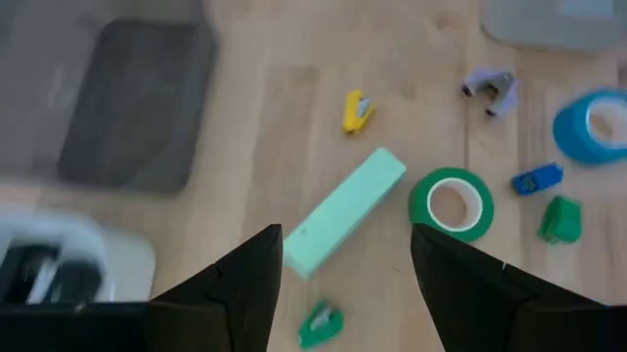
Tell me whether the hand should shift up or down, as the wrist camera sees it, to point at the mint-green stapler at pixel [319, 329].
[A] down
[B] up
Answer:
[A] down
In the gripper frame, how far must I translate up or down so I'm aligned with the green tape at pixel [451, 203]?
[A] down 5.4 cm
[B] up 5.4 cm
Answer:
[A] down 5.4 cm
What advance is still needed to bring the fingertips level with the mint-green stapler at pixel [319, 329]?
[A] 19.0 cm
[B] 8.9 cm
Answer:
[B] 8.9 cm
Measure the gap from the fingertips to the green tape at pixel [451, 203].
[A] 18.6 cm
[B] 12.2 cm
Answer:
[A] 18.6 cm
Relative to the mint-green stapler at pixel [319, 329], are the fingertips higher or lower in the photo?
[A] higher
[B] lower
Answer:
[A] higher
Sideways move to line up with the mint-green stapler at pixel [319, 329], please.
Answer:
Left 0.8 cm
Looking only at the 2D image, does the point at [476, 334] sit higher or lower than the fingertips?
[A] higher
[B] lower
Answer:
[B] lower
